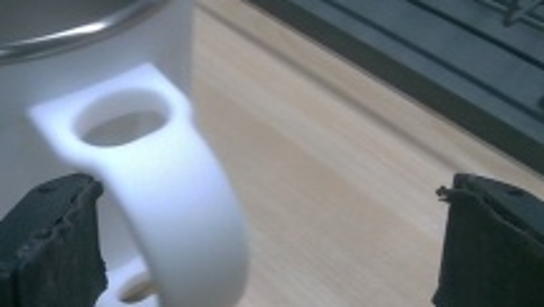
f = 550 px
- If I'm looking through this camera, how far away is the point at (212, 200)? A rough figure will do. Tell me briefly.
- I'd say 10 centimetres.
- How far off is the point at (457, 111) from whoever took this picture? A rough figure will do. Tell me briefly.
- Roughly 24 centimetres.
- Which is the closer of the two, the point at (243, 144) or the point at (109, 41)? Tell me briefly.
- The point at (109, 41), by the look of it.
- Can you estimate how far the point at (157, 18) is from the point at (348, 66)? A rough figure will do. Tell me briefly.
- Somewhere around 17 centimetres.
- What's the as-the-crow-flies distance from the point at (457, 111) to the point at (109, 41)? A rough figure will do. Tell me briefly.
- Approximately 18 centimetres.
